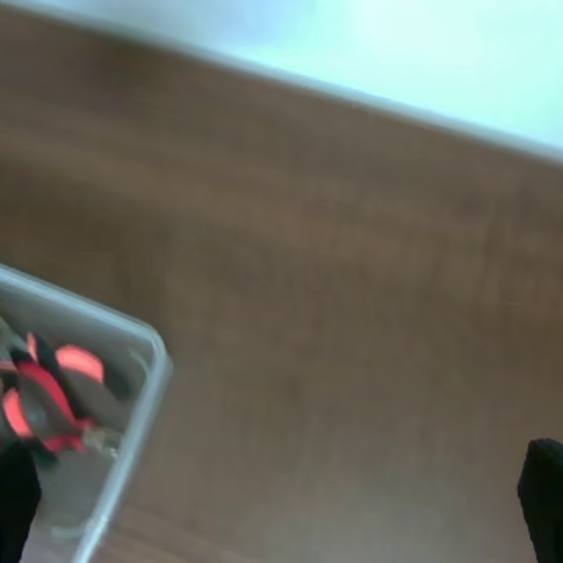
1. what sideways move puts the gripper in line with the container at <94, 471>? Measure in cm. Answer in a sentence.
Centering the tool tip on the container at <94, 471> calls for a sideways translation of 13.8 centimeters to the left.
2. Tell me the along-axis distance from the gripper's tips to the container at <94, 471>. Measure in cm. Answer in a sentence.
The gripper's remaining advance to be level with the container at <94, 471> is 21.9 centimeters.
